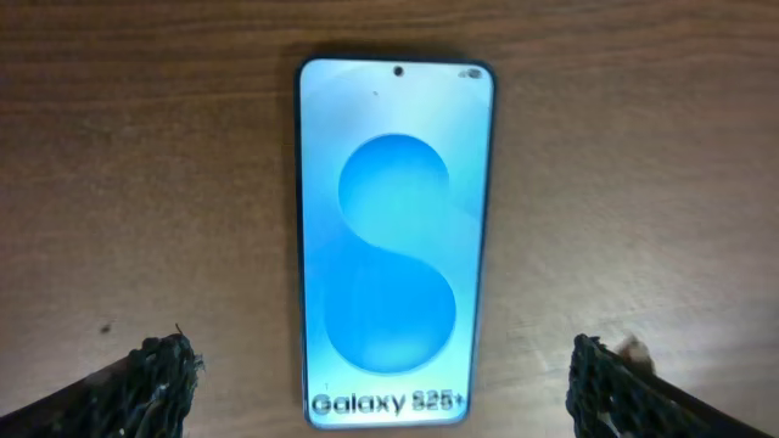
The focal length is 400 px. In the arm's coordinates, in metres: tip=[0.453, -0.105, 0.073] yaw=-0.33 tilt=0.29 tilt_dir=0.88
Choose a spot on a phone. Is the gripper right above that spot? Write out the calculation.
Phone: pixel (396, 113)
Spot straight below the gripper: (370, 270)
Gap right in the image ≈ 0.009 m
Gap up in the image ≈ 0.062 m
Image right, in the arm's axes = (cos(yaw), sin(yaw)) = (cos(-0.33), sin(-0.33)) = (0.946, -0.324)
Image up, in the arm's axes = (-sin(yaw), cos(yaw)) = (0.324, 0.946)
Move = gap right × image right + gap up × image up = 0.009 × (0.946, -0.324) + 0.062 × (0.324, 0.946) = (0.029, 0.056) m
Target = tip + move = (0.453, -0.105) + (0.029, 0.056) = (0.482, -0.049) m
Distance to move = √(0.029² + 0.056²) = 0.063 m
Lined up (within 0.02 m)? 0.063 ≥ 0.02, so no
